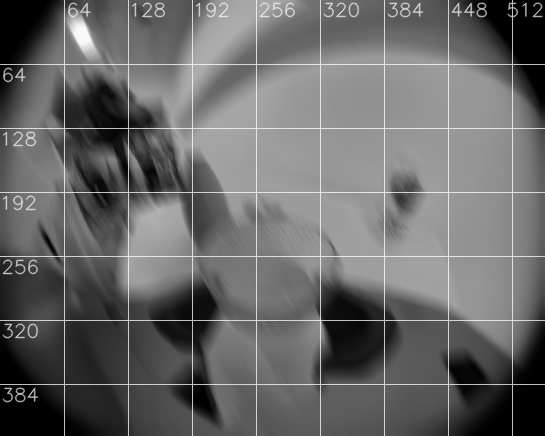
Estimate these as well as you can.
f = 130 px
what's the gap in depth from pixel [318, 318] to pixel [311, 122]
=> 32.4 cm
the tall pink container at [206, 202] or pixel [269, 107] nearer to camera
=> The tall pink container at [206, 202]
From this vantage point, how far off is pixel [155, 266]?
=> 17.1 cm
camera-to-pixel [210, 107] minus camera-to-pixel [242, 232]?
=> 93.8 cm
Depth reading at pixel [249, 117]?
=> 68.7 cm
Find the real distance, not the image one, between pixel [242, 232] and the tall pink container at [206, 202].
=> 12.9 cm
